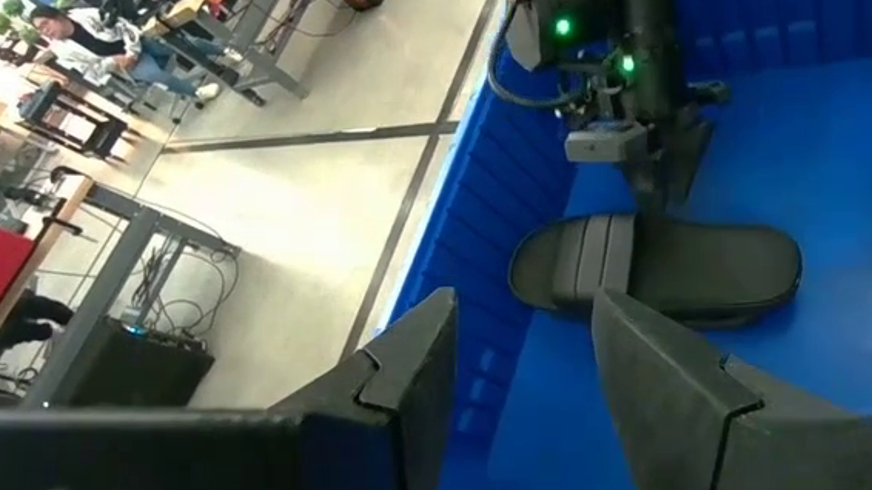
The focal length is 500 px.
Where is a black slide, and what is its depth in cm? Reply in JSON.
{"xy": [711, 275], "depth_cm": 44.0}
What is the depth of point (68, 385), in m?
2.394
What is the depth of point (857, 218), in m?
0.447
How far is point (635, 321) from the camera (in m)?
0.087
